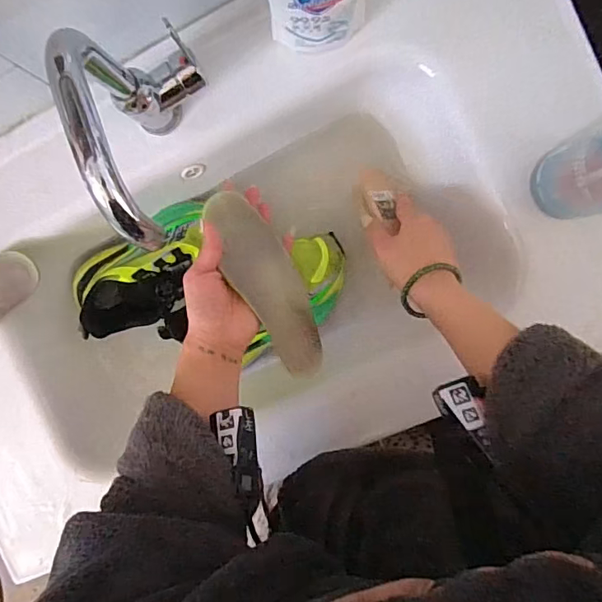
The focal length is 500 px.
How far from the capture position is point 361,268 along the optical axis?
58.5cm

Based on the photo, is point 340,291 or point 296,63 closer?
point 296,63

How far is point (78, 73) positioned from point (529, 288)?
1.466 feet

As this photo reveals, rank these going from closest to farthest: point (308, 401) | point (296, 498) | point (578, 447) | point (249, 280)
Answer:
point (578, 447)
point (296, 498)
point (249, 280)
point (308, 401)

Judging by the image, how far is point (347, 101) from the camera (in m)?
0.553

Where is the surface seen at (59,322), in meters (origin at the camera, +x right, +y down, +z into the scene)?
(-0.290, 0.026, 0.571)

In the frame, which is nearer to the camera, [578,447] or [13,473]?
[578,447]

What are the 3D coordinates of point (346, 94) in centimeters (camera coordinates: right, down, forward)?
(4.7, -22.5, 54.6)

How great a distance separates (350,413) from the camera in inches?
20.88

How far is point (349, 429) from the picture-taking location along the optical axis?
1.726ft

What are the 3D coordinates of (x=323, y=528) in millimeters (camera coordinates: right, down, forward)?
(16, 186, 407)

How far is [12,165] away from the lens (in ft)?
1.777

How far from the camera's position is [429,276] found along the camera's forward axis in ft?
1.500

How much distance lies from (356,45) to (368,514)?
442 millimetres

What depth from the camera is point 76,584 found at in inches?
11.54

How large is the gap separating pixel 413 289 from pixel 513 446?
6.32 inches

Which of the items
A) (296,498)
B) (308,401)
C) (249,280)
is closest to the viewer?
(296,498)

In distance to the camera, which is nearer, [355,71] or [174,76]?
[174,76]

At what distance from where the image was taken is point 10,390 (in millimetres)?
541

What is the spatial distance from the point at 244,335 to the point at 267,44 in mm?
292

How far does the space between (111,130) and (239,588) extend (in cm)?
41.5

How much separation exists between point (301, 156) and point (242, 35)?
0.492 ft

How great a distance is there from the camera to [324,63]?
0.515 m
